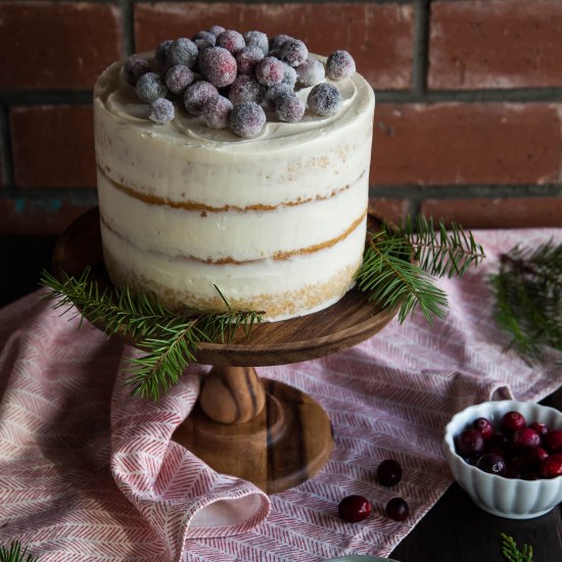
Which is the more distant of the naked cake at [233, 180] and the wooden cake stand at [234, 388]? Between the naked cake at [233, 180] and the wooden cake stand at [234, 388], the greater distance from the camera belongs to the wooden cake stand.
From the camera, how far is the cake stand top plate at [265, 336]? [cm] The cake stand top plate at [265, 336] is at a depth of 82.2 cm.
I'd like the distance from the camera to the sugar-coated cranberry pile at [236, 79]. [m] From the viewpoint of this photo, the sugar-coated cranberry pile at [236, 79] is 0.808 m away.
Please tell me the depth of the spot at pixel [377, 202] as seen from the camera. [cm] The range from the camera to the spot at pixel [377, 202] is 115.6 cm.
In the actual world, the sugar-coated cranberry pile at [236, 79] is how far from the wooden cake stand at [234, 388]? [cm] In the real scene, the sugar-coated cranberry pile at [236, 79] and the wooden cake stand at [234, 388] are separated by 21.2 cm, point to point.
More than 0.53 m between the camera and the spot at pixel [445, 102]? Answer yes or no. yes
